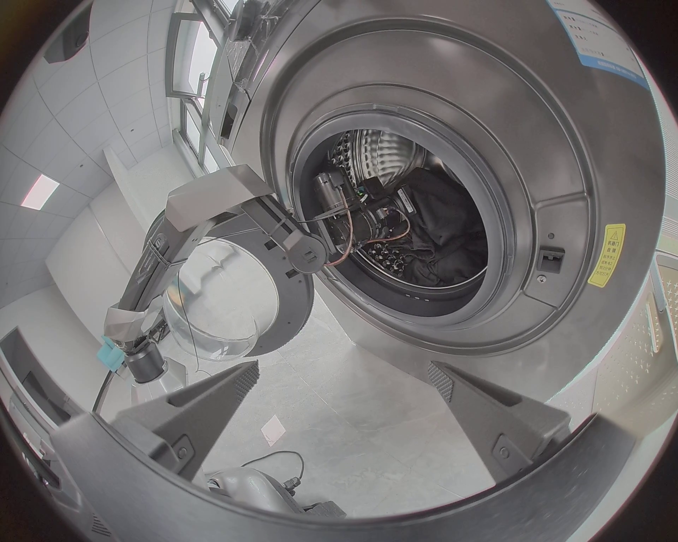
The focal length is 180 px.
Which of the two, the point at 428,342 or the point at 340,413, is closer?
the point at 428,342

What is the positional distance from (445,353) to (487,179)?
28.5 cm

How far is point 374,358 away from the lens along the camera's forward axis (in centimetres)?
59.8

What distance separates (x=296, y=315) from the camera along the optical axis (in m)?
0.42

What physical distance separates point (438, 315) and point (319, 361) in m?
0.57

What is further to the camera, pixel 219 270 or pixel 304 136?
pixel 219 270

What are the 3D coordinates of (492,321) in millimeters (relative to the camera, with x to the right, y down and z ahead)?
(178, 59, 170)

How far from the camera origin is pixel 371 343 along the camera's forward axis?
520 millimetres

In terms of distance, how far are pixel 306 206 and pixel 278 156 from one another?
0.300 ft

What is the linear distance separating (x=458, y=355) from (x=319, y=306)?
0.81 metres

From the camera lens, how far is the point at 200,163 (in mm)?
2412

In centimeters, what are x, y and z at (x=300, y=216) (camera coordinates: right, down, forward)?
(-6.9, -9.6, 31.3)

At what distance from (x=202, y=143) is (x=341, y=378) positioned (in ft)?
10.68

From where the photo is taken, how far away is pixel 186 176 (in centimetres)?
243.2

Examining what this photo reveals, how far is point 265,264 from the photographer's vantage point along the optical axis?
361 mm

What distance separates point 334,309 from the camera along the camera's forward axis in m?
0.53

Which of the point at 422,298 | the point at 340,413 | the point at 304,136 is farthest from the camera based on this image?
the point at 340,413

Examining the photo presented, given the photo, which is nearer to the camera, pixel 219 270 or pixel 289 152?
pixel 289 152

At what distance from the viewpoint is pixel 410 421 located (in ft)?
1.26

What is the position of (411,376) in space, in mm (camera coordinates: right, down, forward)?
(218, 319, 482)

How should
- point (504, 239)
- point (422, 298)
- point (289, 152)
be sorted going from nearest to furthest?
point (504, 239), point (289, 152), point (422, 298)

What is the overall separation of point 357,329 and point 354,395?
227mm

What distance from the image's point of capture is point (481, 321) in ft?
0.60
